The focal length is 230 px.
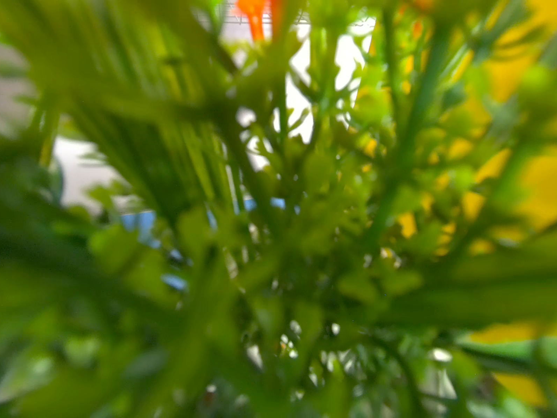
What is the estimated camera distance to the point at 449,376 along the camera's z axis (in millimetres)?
69

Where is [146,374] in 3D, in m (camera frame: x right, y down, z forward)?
(-0.038, 0.045, 0.071)

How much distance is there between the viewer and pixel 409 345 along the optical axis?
0.094 meters

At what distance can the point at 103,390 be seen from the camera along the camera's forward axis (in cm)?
6.7

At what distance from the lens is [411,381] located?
9.2cm

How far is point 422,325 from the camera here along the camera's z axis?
8.4 centimetres

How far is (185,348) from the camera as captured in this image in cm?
7.5

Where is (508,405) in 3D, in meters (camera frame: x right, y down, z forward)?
(0.056, 0.045, 0.054)

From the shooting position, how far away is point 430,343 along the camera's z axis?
0.078 m

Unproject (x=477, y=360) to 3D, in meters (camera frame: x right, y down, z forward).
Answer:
(0.086, 0.061, 0.096)

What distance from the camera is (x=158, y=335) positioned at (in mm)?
77

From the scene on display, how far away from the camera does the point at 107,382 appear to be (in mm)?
69
